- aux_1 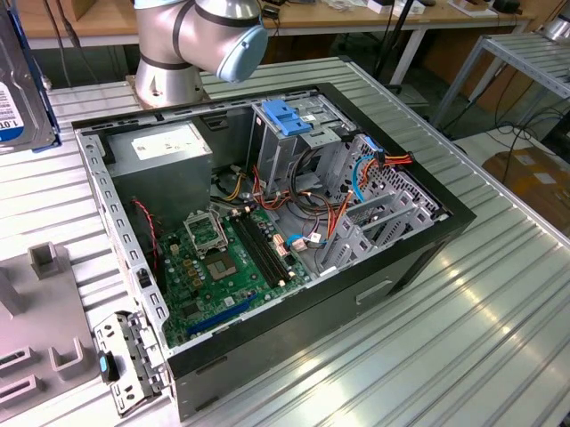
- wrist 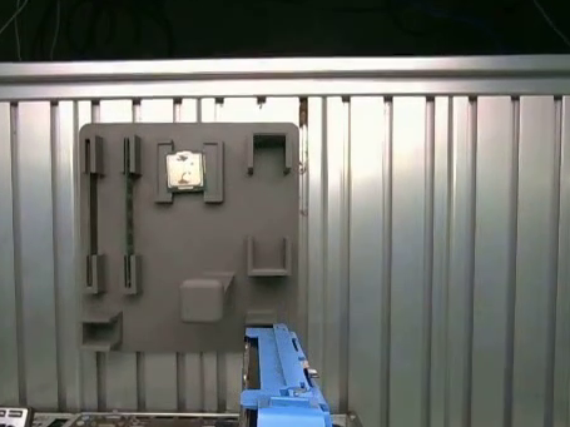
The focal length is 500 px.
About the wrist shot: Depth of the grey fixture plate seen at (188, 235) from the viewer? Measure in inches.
18.4in.
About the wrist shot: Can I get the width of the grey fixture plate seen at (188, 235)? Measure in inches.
8.1in.
